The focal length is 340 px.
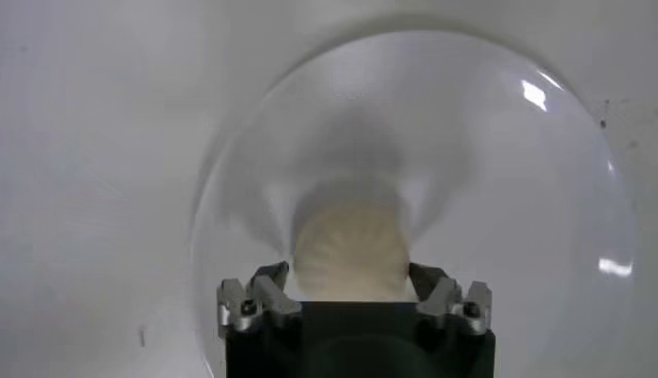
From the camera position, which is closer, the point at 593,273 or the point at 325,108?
the point at 325,108

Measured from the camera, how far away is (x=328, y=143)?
9.07 inches

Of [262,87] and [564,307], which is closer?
[262,87]

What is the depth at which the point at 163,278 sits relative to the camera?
0.234m

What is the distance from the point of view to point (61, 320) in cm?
22.9

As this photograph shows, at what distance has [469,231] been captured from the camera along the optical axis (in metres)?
0.252

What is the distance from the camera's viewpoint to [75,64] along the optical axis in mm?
221

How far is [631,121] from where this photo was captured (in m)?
0.262

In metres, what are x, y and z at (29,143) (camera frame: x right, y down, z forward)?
(-0.201, -0.031, 0.221)

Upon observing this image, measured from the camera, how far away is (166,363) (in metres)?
0.238

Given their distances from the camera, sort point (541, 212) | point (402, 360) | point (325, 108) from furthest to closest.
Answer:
point (541, 212) > point (325, 108) > point (402, 360)

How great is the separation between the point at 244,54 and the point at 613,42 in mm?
277

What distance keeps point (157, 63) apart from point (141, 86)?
0.019 meters

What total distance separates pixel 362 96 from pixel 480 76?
0.288ft

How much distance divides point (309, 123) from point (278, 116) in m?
0.021

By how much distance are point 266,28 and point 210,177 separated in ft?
0.360

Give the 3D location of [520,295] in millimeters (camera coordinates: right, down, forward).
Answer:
(146, 82, 260)

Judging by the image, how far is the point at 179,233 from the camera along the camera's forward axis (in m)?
0.234

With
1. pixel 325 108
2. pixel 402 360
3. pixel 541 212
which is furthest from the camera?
pixel 541 212

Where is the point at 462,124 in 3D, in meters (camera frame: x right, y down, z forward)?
(0.093, -0.047, 0.241)

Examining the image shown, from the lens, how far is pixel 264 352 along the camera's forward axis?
5.09 inches

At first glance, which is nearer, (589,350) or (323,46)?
(323,46)

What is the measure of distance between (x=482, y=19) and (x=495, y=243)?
0.167 meters
